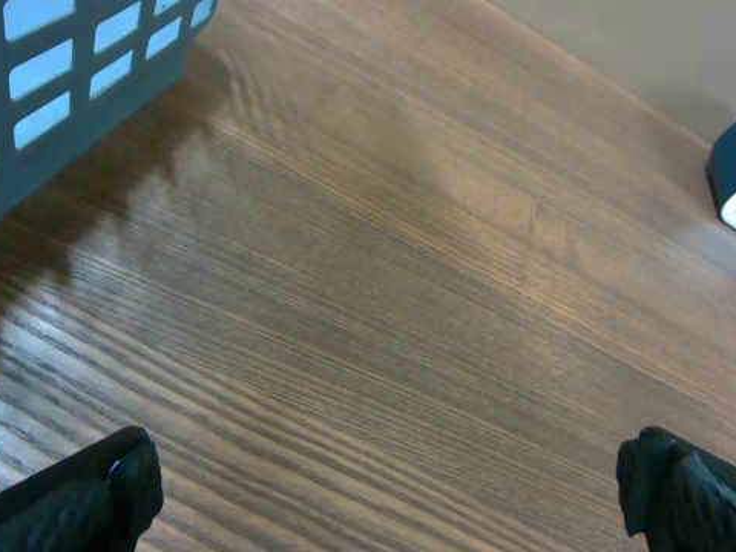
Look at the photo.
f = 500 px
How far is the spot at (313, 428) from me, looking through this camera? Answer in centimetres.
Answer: 20.7 centimetres
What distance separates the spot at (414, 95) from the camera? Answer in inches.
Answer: 14.5 inches
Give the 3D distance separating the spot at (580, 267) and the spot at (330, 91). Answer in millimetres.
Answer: 207 millimetres
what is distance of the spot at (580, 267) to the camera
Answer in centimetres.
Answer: 33.3 centimetres
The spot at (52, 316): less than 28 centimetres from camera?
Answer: yes
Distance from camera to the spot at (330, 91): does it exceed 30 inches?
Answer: no
